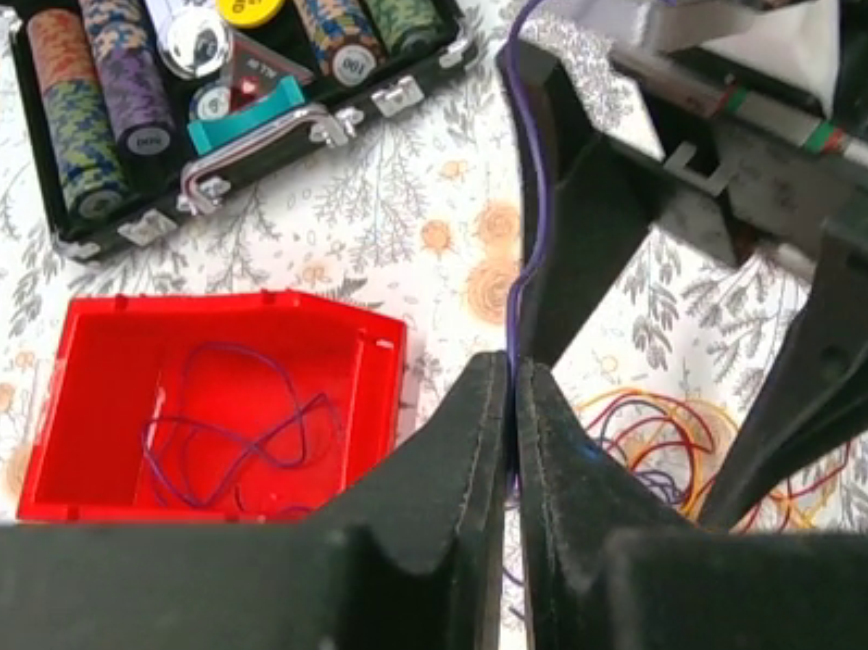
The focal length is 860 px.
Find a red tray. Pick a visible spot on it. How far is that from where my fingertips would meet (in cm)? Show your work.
Where the fingertips would meet: at (512, 378), depth: about 14.9 cm
Red tray: at (142, 359), depth: about 50.2 cm
Ahead = object depth - fingertip depth = 50.2 - 14.9 = 35.3 cm
Right of the fingertips: about -22.2 cm
Down from the fingertips: about 3.2 cm
Total distance = sqrt(ahead^2 + right^2 + down^2) = sqrt(35.3^2 + (-22.2)^2 + 3.2^2) = 41.8 cm
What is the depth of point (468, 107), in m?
0.545
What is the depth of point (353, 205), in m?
0.540
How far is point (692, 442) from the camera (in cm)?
44.5
